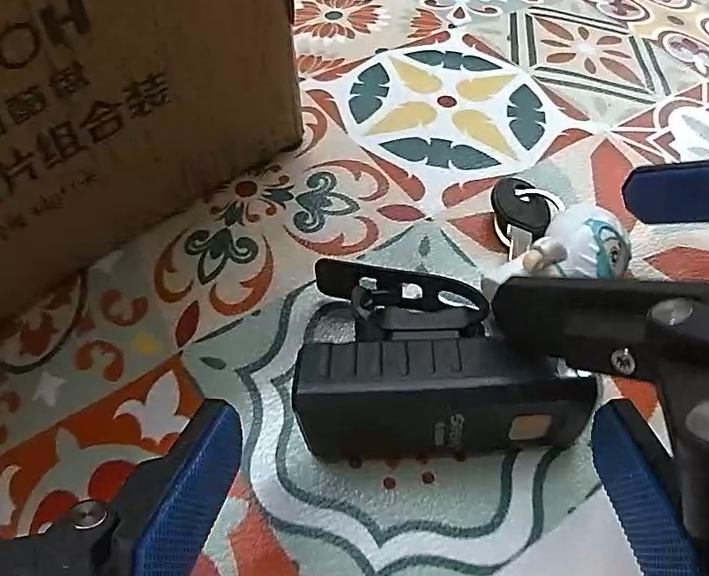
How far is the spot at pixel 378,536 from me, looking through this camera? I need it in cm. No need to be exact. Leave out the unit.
12
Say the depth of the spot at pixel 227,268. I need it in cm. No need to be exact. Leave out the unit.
17
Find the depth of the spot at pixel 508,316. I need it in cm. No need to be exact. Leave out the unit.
11
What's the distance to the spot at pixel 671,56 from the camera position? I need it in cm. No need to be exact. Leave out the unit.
23
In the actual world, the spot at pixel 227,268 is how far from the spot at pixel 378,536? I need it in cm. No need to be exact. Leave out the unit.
9
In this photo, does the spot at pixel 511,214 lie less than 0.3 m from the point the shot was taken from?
yep
